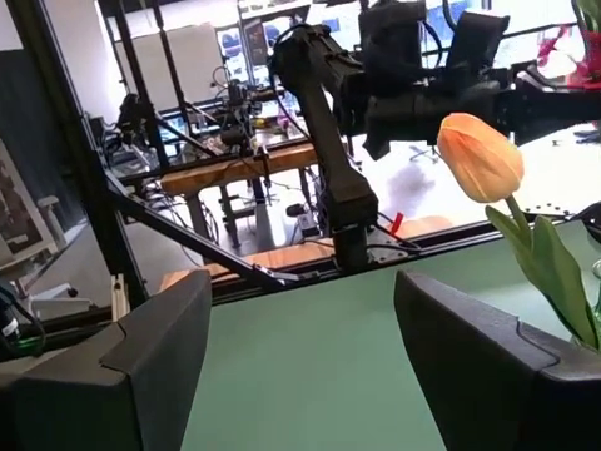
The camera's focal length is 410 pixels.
Measure the sideways offset of the leaf at (559,271) from the jaws. Use cm. Format: JSON Use signs: + is right.

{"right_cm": 12.6}

What forward distance along the tool axis separates the fingertips from the leaf at (559,271)? Use cm. Format: JSON

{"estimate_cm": 7.8}

